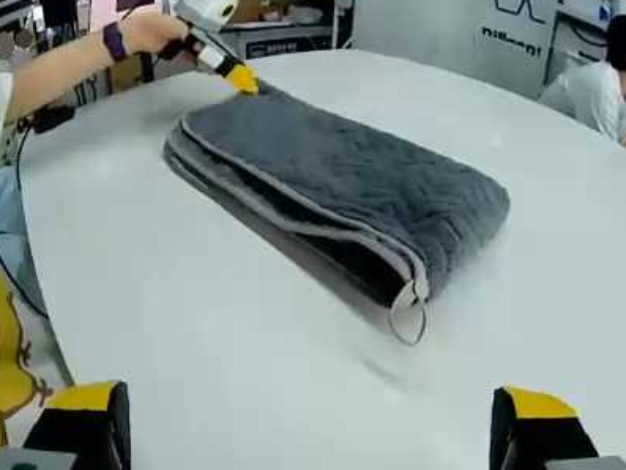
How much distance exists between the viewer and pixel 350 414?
0.157 meters

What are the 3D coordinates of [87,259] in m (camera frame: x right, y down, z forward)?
(-0.191, 0.021, 0.235)

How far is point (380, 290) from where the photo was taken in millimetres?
218

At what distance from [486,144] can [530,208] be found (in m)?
0.178

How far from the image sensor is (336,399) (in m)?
0.164

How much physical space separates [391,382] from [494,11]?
275.8 cm

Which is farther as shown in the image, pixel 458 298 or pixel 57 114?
pixel 57 114

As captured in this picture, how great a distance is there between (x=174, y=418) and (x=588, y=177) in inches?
24.90

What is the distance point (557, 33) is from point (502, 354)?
2630 mm

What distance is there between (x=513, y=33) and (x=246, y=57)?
201.2 cm

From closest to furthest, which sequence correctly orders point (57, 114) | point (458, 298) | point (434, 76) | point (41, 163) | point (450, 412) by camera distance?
point (450, 412)
point (458, 298)
point (41, 163)
point (57, 114)
point (434, 76)

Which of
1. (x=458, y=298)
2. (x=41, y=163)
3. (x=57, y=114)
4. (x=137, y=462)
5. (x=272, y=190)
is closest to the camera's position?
(x=137, y=462)

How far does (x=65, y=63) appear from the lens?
0.327 metres

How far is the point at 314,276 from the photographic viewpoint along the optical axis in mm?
235

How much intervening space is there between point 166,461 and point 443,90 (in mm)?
847

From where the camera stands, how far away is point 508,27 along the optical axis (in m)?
1.827

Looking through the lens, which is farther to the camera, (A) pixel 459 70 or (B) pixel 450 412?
(A) pixel 459 70

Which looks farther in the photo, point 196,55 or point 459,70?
point 459,70

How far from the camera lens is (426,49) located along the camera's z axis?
223.2cm

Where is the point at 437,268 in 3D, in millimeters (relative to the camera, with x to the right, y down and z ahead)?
(75, 21, 190)

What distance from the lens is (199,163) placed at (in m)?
0.309

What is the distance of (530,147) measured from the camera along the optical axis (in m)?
0.478

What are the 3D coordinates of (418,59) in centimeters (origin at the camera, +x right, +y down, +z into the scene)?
(84.9, -140.7, 230.5)
